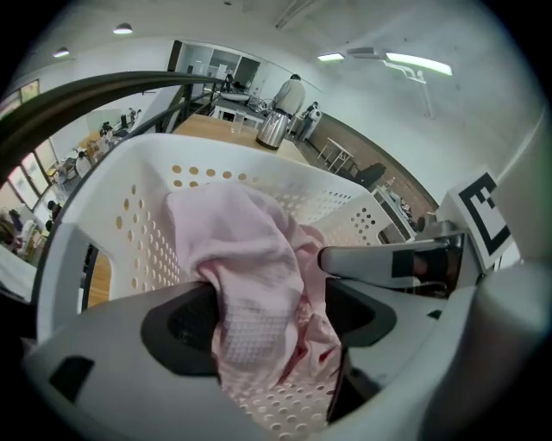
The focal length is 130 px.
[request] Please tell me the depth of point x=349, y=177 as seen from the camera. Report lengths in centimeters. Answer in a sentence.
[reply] From the viewpoint of this photo, point x=349, y=177 is 239.2 cm away.
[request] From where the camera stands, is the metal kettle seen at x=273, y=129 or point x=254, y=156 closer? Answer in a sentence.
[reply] Of the metal kettle seen at x=273, y=129 and point x=254, y=156, the lower depth value goes to point x=254, y=156.
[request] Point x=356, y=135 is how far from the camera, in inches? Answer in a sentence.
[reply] Looking through the camera, point x=356, y=135 is about 107.7 in away.
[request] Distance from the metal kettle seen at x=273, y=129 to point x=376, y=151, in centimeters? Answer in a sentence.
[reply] A straight line from point x=376, y=151 to the metal kettle seen at x=273, y=129 would be 315.6 cm long.
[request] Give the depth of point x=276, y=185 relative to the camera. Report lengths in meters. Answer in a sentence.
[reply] Point x=276, y=185 sits 0.154 m from the camera.
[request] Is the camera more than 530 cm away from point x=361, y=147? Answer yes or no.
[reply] No.
